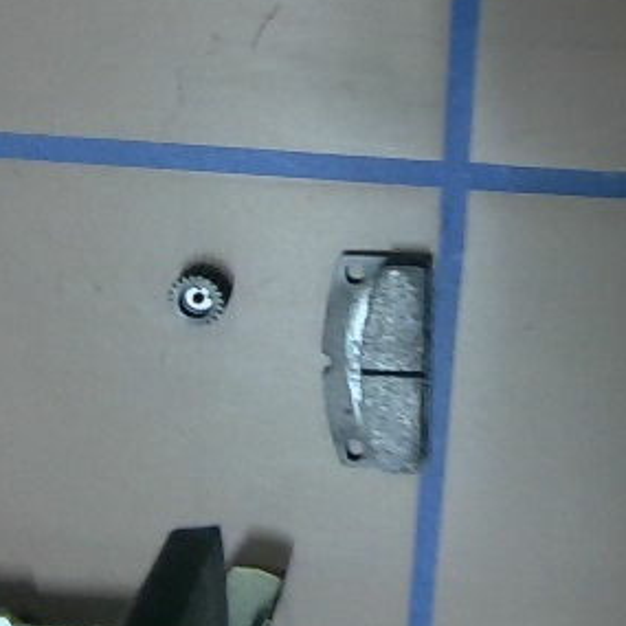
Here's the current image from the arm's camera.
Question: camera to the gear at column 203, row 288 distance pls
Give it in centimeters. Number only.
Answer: 37.7

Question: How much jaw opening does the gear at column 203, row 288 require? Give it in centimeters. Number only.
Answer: 2.0

